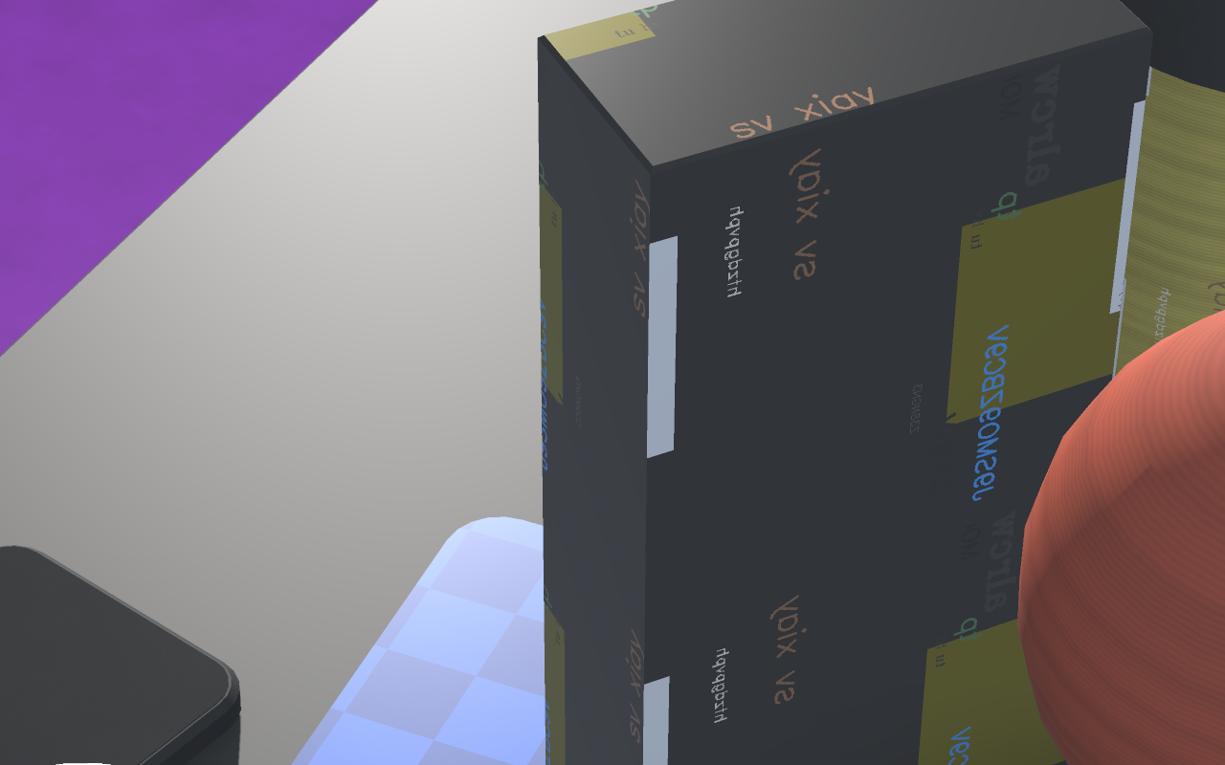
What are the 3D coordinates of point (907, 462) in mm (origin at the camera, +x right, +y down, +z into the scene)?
(49, 13, 599)

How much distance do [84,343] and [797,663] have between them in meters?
0.24

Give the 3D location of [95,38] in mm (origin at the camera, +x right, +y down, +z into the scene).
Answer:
(-354, -236, 2465)

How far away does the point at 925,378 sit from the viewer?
58.8 centimetres

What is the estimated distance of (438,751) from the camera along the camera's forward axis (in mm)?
702

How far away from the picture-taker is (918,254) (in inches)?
22.46

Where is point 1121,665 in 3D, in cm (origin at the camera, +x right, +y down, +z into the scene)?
(4.4, 2.5, 31.2)

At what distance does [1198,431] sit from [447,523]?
1.478 feet

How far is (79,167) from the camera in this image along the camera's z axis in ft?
7.71

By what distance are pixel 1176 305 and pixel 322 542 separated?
198mm

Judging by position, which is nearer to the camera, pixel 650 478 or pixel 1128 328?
pixel 650 478

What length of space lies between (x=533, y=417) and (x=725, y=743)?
173 mm

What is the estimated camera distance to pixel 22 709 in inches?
27.51

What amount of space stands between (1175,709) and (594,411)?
0.929 feet

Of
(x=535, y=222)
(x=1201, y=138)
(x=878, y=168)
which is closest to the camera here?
(x=878, y=168)

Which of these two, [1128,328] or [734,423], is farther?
[1128,328]

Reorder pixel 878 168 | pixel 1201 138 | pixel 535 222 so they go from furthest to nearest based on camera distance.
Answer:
pixel 535 222, pixel 1201 138, pixel 878 168

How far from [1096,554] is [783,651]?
30.0 centimetres

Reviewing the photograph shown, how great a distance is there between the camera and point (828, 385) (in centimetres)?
57.9

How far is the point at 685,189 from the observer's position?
54.0cm

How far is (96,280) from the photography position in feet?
2.68

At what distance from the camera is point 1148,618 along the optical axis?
0.31m

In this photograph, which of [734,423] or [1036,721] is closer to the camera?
[734,423]
